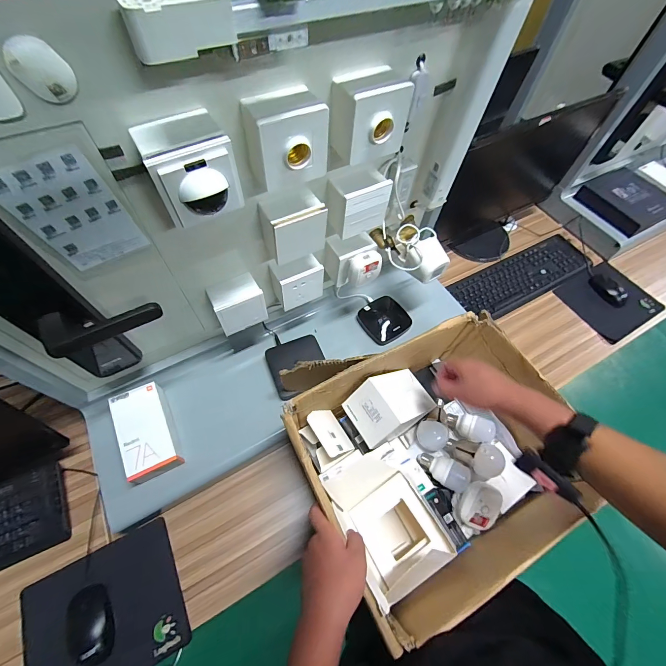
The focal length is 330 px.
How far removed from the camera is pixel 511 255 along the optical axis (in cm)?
97.6

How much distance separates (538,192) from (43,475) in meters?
1.50

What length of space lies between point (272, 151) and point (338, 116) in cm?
12.1

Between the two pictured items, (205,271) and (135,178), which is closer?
(135,178)

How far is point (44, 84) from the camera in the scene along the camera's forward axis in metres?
0.28

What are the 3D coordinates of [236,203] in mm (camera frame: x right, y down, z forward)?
(-115, -155, 392)

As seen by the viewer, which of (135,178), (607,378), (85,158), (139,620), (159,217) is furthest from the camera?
(607,378)

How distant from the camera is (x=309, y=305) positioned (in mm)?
777

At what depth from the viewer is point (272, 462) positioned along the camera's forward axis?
0.71 m

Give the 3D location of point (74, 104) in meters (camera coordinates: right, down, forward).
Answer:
(-0.238, -0.210, 0.303)

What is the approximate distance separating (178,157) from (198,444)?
0.55 metres

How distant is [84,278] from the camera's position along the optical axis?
44.2 cm

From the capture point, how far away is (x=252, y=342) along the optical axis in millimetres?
732

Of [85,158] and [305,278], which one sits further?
[305,278]

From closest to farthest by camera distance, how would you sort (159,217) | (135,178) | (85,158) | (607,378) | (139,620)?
1. (85,158)
2. (135,178)
3. (159,217)
4. (139,620)
5. (607,378)

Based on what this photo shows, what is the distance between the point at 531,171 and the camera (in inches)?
42.95

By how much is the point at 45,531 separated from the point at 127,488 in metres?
0.16

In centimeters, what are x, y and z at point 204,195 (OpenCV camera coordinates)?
(-14.0, -15.1, 36.0)

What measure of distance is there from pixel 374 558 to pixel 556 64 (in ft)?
4.59

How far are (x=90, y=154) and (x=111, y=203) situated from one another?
59mm

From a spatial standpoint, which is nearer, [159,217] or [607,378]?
[159,217]

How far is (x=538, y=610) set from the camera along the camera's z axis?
1.463ft

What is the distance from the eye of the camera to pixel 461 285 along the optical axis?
905 mm
